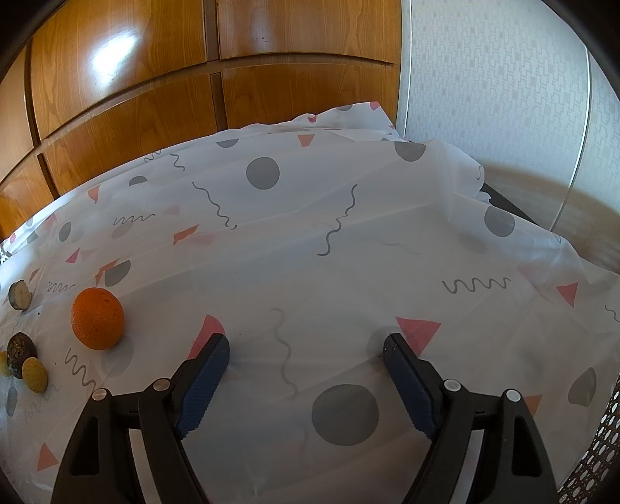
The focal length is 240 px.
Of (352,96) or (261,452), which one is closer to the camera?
(261,452)

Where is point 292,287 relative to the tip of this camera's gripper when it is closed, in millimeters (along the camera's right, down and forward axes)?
(-8, -26, 16)

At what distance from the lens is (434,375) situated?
0.075 metres

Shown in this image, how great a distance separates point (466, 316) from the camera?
0.123 metres

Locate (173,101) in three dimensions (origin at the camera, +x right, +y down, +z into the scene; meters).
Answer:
(-0.224, -0.288, 0.284)

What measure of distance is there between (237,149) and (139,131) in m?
0.226

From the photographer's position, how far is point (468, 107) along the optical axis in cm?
27.7

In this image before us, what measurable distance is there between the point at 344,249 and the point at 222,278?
0.086m

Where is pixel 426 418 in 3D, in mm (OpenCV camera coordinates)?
(40, 49, 60)

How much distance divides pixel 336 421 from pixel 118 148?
49.4 cm

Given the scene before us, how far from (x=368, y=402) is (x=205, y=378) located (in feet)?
0.237

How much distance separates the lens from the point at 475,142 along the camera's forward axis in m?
0.301

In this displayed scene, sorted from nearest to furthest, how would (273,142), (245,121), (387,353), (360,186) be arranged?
1. (387,353)
2. (360,186)
3. (273,142)
4. (245,121)

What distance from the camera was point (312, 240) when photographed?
173 millimetres

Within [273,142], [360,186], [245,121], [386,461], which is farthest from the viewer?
[245,121]

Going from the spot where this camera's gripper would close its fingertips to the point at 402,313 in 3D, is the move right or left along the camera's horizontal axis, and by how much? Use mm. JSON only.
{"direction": "right", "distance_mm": 56}

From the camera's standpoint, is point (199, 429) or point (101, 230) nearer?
point (199, 429)

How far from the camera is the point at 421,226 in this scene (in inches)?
7.23

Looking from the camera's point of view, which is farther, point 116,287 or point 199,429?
point 116,287

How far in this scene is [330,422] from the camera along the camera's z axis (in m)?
0.089

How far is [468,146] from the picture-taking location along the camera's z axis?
1.051ft

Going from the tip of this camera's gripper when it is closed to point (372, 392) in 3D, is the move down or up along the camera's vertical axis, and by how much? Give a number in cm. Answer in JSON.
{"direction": "down", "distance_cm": 2.1}

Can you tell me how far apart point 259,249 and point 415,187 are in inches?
5.82

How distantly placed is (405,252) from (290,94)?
1.236 ft

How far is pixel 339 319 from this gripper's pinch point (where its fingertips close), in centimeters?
2.1

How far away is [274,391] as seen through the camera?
10.1cm

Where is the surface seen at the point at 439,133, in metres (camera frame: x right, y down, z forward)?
(0.276, -0.280, 0.371)
